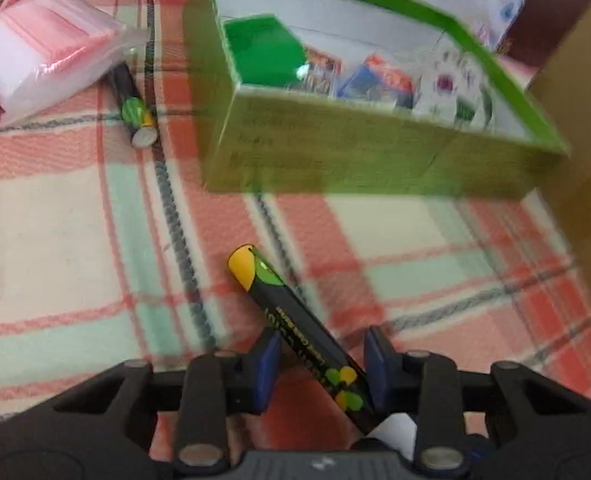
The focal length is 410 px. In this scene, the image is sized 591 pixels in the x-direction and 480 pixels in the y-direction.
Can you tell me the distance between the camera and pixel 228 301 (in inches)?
6.87

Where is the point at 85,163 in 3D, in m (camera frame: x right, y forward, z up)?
(-0.109, 0.189, 0.040)

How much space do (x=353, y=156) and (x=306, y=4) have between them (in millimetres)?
205

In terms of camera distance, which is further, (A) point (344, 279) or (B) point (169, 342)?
(A) point (344, 279)

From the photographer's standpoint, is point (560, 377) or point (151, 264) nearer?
point (151, 264)

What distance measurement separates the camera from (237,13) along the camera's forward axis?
0.316 metres

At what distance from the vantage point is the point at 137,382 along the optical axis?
86mm

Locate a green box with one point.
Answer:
(375, 130)

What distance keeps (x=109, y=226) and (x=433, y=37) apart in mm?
379

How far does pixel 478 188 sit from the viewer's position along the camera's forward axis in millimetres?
279

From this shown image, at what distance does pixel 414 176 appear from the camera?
0.242 m

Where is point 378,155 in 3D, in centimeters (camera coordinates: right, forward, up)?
(4.4, 21.4, 4.6)

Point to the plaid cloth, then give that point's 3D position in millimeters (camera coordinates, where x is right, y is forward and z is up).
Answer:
(56, 239), at (-107, 161, 0)

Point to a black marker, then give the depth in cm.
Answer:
(298, 321), 15.0 cm

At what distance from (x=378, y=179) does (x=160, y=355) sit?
6.11 inches

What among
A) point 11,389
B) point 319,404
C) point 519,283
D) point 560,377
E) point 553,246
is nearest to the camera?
point 11,389

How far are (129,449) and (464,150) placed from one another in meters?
0.233

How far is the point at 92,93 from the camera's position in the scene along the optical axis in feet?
0.718

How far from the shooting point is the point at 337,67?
0.974ft

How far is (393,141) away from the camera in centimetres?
20.7
